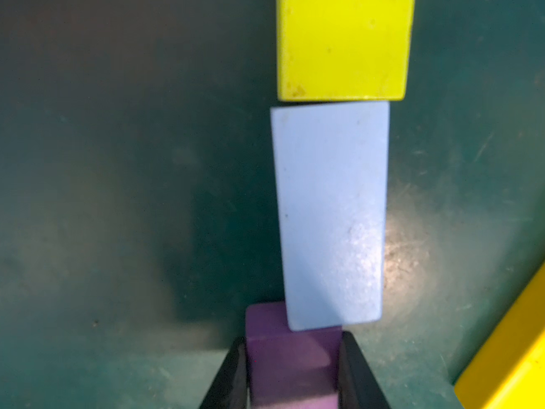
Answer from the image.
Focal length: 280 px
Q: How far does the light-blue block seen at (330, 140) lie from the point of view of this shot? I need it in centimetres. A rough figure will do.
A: It's 7 centimetres away.
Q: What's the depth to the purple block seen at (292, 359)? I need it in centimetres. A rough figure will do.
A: About 8 centimetres.
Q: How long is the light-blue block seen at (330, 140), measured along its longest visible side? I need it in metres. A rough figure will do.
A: About 0.06 metres.
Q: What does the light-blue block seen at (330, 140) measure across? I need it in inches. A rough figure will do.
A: Around 1 inch across.
